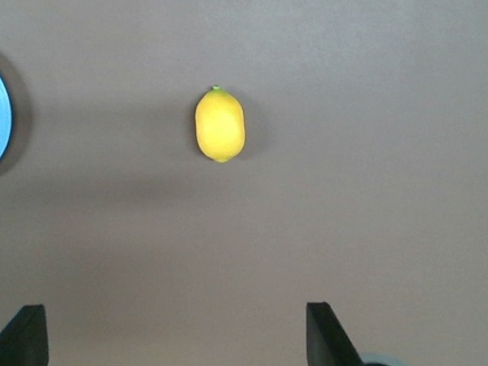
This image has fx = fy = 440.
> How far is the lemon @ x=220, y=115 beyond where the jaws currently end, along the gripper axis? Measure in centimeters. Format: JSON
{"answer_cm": 35.0}
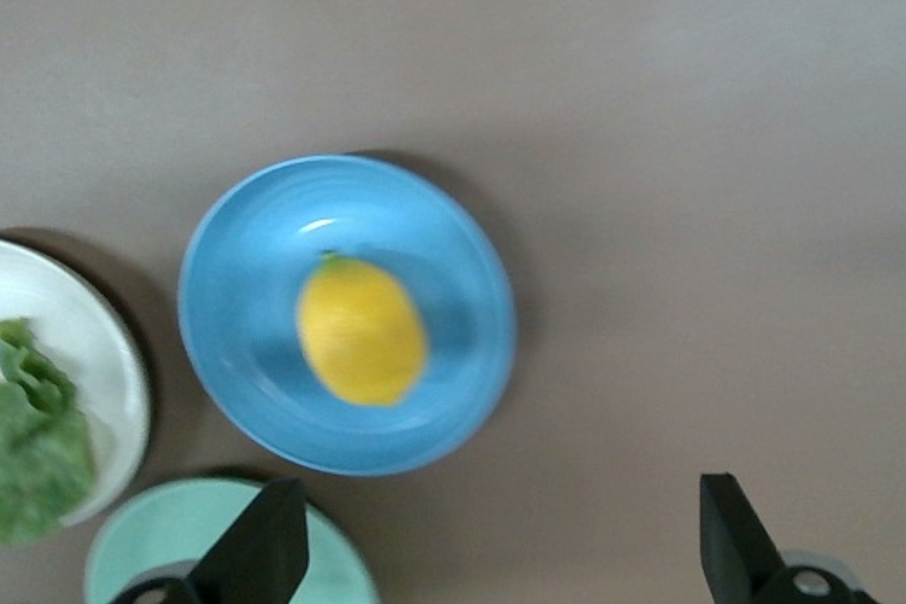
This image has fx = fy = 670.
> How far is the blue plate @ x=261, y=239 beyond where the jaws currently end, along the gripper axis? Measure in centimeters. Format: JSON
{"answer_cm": 24.4}
